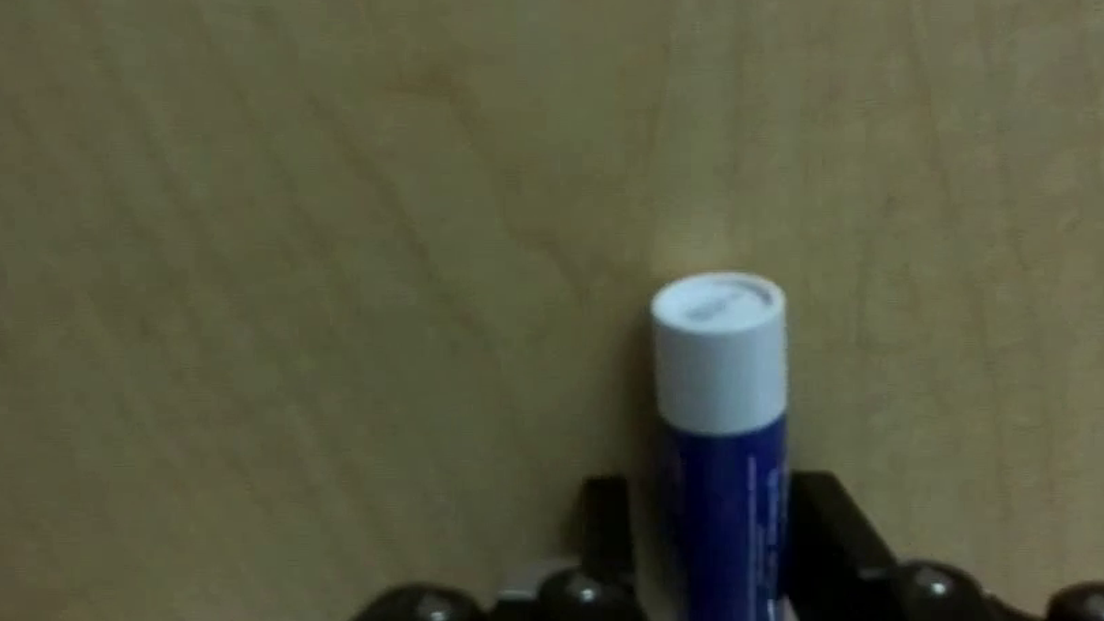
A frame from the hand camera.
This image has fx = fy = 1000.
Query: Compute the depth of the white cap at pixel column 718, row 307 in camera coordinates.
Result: Somewhere near 14.5 cm.
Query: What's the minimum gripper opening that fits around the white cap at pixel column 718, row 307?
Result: Something like 1.9 cm.
